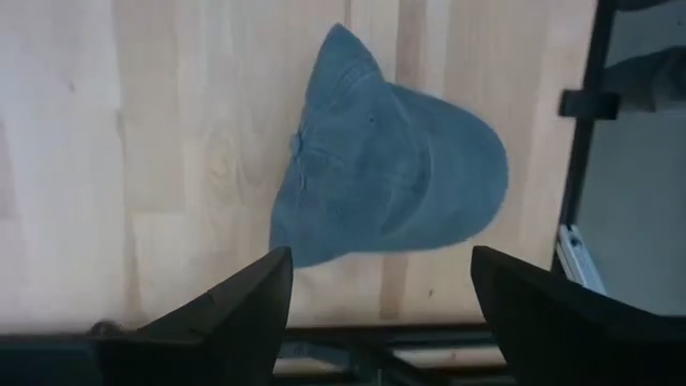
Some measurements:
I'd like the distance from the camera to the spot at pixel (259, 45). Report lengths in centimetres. 29.7cm
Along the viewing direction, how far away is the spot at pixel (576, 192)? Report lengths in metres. 0.356m
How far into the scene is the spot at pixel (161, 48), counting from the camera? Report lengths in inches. 11.3in
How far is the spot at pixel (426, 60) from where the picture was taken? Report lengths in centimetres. 31.5cm
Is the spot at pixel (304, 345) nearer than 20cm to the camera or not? no
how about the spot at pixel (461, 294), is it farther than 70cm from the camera no
